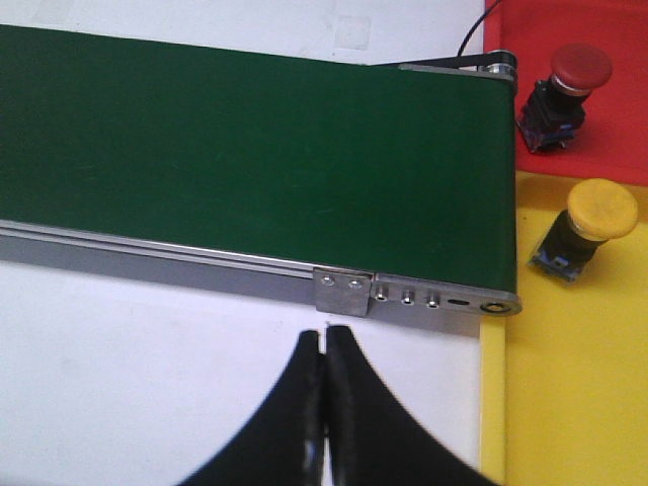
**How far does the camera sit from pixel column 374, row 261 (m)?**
0.275 m

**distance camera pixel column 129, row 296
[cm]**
34.4 cm

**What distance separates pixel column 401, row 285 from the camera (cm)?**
27.0 cm

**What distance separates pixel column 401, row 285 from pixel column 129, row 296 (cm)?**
19.0 cm

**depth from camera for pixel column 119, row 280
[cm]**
34.9 cm

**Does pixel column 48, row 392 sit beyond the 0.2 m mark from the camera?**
yep

